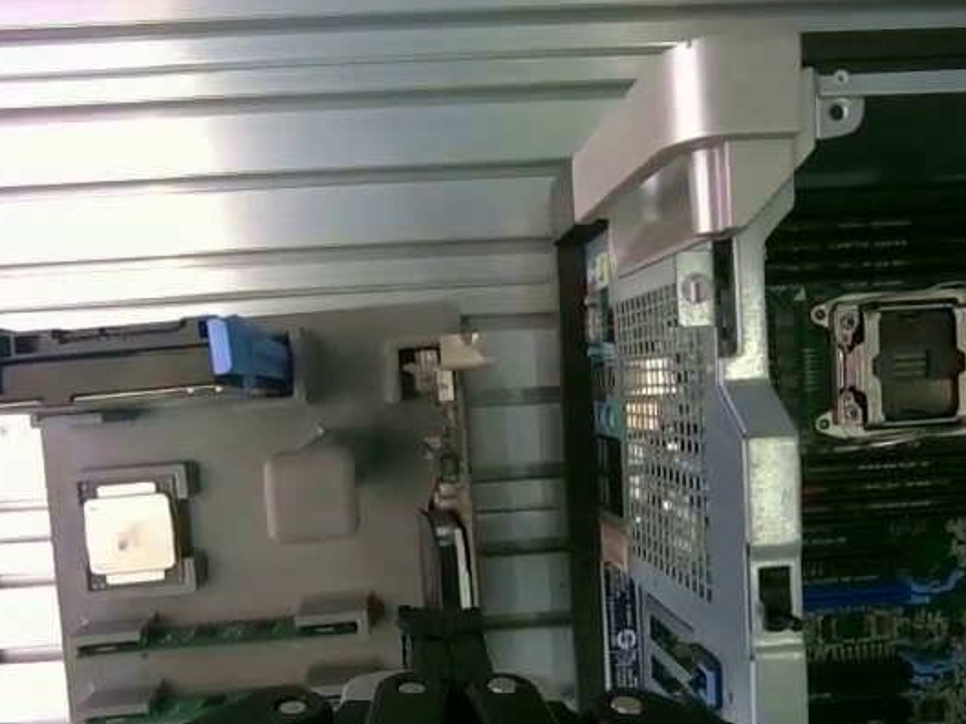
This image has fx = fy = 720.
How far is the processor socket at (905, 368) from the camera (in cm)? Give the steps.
True size ≈ 7.4 cm
Endpoints: (903, 294), (908, 438)
Size in pixels = sqrt((908 - 903)^2 + (438 - 294)^2) = 144 px
Depth = focal length * true size / size in pixels = 720 * 7.4 / 144 = 37.0 cm
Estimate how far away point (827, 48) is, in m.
0.211
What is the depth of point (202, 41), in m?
0.372
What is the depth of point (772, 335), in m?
0.360
